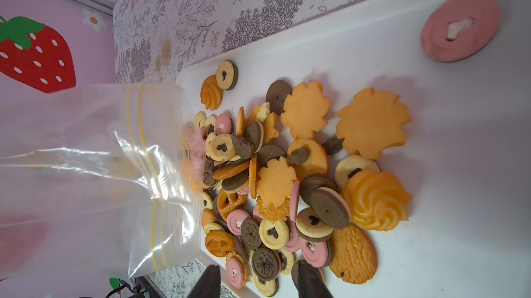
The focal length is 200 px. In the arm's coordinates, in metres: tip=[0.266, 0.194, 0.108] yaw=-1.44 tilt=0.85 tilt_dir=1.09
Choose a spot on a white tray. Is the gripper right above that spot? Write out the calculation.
White tray: at (461, 261)
Going straight down, the gripper lands at: (325, 237)
Offset right in the image ≈ 0.072 m
Offset up in the image ≈ -0.001 m
Image right, in the arm's axes = (cos(yaw), sin(yaw)) = (cos(-1.44), sin(-1.44)) = (0.130, -0.991)
Image up, in the arm's axes = (-sin(yaw), cos(yaw)) = (0.991, 0.130)
Move = offset right × image right + offset up × image up = 0.072 × (0.130, -0.991) + (-0.001) × (0.991, 0.130) = (0.008, -0.071) m
Goal = tip + move = (0.266, 0.194) + (0.008, -0.071) = (0.274, 0.123) m
Length of the move = √(0.008² + (-0.071)²) = 0.071 m
Lined up (within 0.02 m)? 0.071 ≥ 0.02, so no
